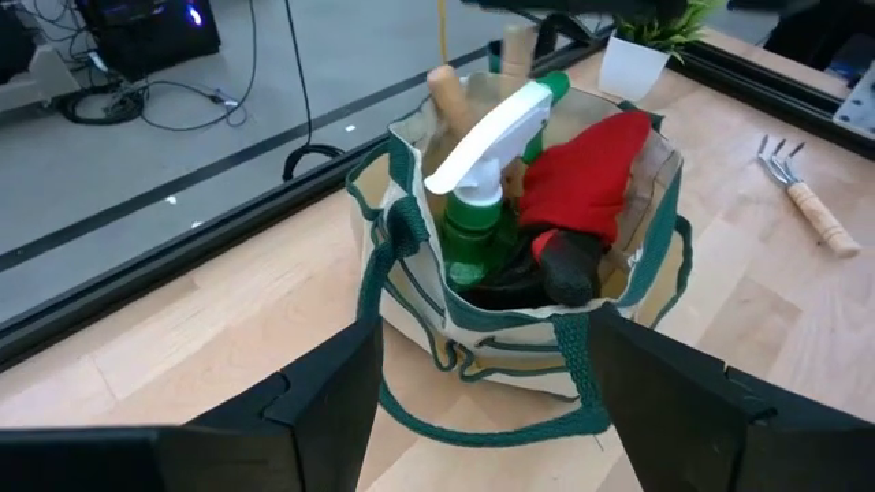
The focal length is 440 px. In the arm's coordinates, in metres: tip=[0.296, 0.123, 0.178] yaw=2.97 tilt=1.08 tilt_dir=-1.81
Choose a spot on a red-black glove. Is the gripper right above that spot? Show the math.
Red-black glove: pixel (588, 192)
Spot straight below the gripper: (449, 419)
Error right in the picture: about 0.073 m
Error up in the picture: about 0.117 m
Picture right, in the arm's axes = (cos(yaw), sin(yaw)) = (cos(2.97), sin(2.97)) = (-0.985, 0.171)
Picture up, in the arm's axes = (-sin(yaw), cos(yaw)) = (-0.171, -0.985)
Move = error right * picture right + error up * picture up = 0.073 * (-0.985, 0.171) + 0.117 * (-0.171, -0.985) = (-0.092, -0.103) m
New position = tip + move = (0.296, 0.123) + (-0.092, -0.103) = (0.204, 0.020) m
Length of the move = sqrt((-0.092)^2 + (-0.103)^2) = 0.138 m
Lined up (within 0.02 m)? 0.138 >= 0.02, so no
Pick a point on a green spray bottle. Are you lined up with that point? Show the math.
Green spray bottle: pixel (481, 163)
Spot straight below the gripper: (449, 419)
Error right in the picture: about 0.015 m
Error up in the picture: about 0.120 m
Picture right, in the arm's axes = (cos(yaw), sin(yaw)) = (cos(2.97), sin(2.97)) = (-0.985, 0.171)
Picture up, in the arm's axes = (-sin(yaw), cos(yaw)) = (-0.171, -0.985)
Move = error right * picture right + error up * picture up = 0.015 * (-0.985, 0.171) + 0.120 * (-0.171, -0.985) = (-0.035, -0.116) m
New position = tip + move = (0.296, 0.123) + (-0.035, -0.116) = (0.261, 0.007) m
Length of the move = sqrt((-0.035)^2 + (-0.116)^2) = 0.121 m
Lined up (within 0.02 m)? 0.121 >= 0.02, so no
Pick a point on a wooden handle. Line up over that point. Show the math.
Wooden handle: pixel (449, 93)
Spot straight below the gripper: (449, 419)
Error right in the picture: about -0.002 m
Error up in the picture: about 0.166 m
Picture right, in the arm's axes = (cos(yaw), sin(yaw)) = (cos(2.97), sin(2.97)) = (-0.985, 0.171)
Picture up, in the arm's axes = (-sin(yaw), cos(yaw)) = (-0.171, -0.985)
Move = error right * picture right + error up * picture up = -0.002 * (-0.985, 0.171) + 0.166 * (-0.171, -0.985) = (-0.026, -0.164) m
New position = tip + move = (0.296, 0.123) + (-0.026, -0.164) = (0.270, -0.041) m
Length of the move = sqrt((-0.026)^2 + (-0.164)^2) = 0.166 m
Already lined up (within 0.02 m)? 0.166 >= 0.02, so no
